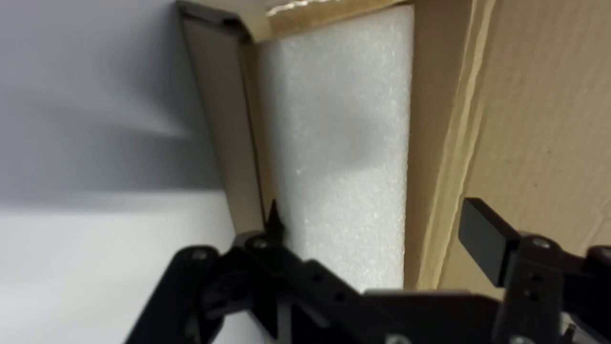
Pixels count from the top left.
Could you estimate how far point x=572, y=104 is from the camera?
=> 19.0cm
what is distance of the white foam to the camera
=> 13.9cm
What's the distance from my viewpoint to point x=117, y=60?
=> 12.1cm
